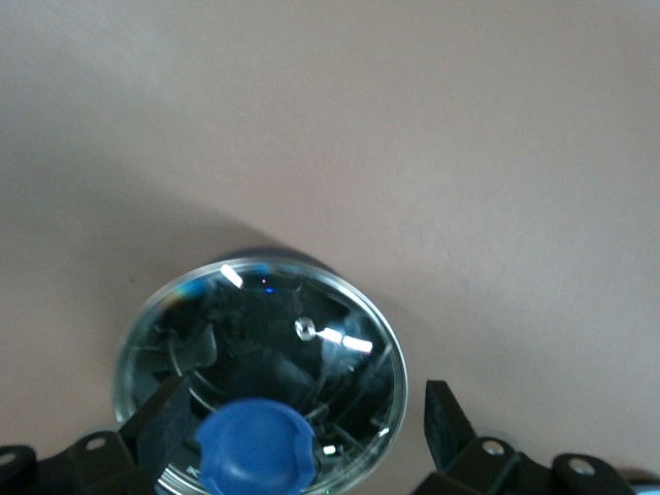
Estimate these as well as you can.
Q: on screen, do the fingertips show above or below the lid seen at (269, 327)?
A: below
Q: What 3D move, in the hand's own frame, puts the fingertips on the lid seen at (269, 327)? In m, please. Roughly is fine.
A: 0.03 metres left / 0.01 metres up / 0.09 metres forward
